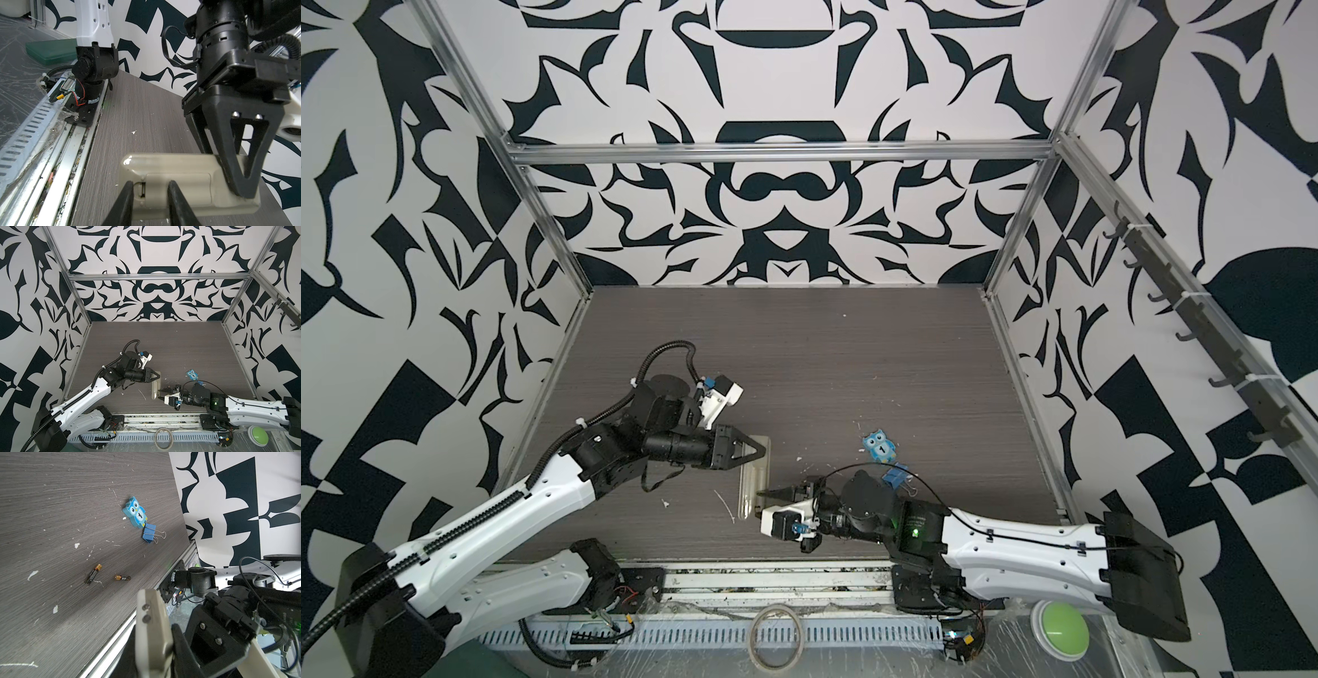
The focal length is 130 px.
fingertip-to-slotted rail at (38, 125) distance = 28.6 cm
